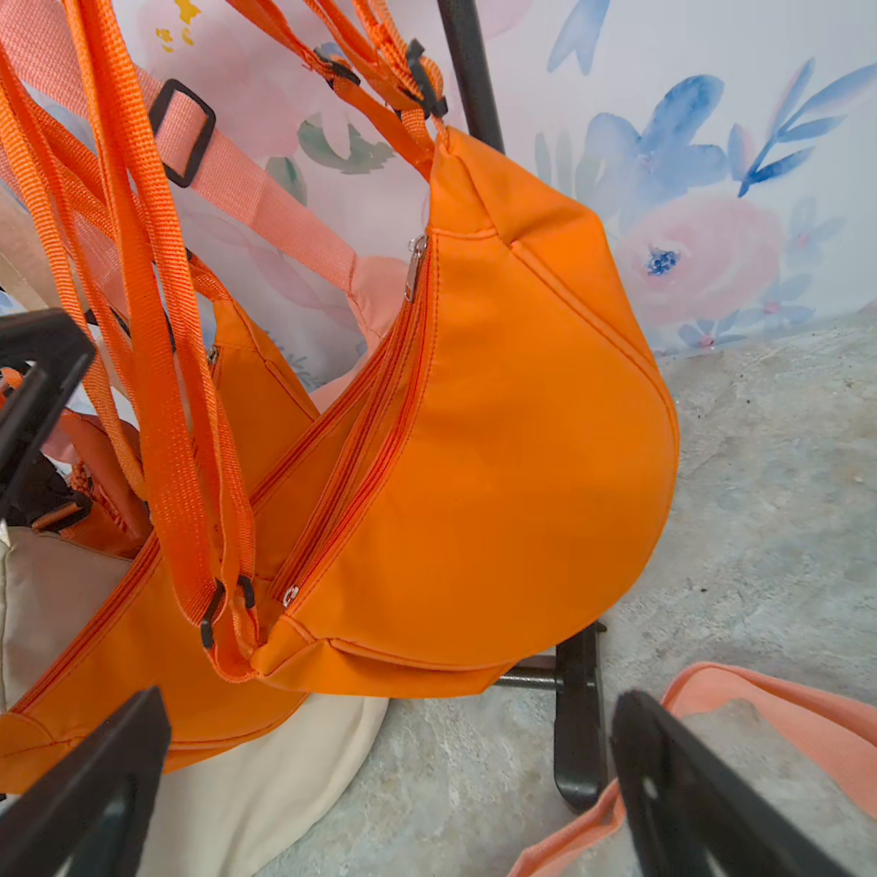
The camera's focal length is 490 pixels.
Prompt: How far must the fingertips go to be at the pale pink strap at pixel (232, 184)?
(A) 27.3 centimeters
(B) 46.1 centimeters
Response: A

